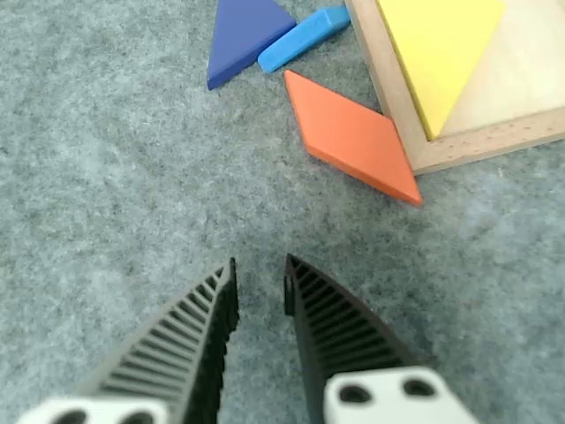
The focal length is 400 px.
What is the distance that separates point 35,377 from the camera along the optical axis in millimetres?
147

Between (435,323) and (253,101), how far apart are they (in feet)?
0.374

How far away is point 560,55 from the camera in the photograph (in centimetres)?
16.7

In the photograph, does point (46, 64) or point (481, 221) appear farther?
point (46, 64)

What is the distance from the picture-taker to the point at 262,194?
0.160 metres

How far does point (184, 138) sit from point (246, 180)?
3.3 centimetres

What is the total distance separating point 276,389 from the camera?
13.9cm

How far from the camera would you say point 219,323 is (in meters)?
0.103

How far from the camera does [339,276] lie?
150 mm

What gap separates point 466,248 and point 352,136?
60 millimetres

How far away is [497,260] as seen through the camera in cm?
14.9

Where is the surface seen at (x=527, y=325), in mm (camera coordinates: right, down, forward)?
(88, 40, 142)

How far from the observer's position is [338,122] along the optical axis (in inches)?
6.18

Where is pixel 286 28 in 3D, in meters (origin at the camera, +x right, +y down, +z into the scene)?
(0.003, -0.078, 0.171)

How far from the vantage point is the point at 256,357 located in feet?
0.463

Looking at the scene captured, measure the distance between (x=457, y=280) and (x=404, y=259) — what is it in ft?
0.066

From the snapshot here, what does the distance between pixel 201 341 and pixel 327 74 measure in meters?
0.126

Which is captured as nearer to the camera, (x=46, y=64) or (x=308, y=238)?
(x=308, y=238)

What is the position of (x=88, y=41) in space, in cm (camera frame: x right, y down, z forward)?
(-8.8, -7.8, 18.4)

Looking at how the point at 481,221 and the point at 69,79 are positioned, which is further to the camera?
the point at 69,79

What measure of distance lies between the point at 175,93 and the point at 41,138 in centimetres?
6.0
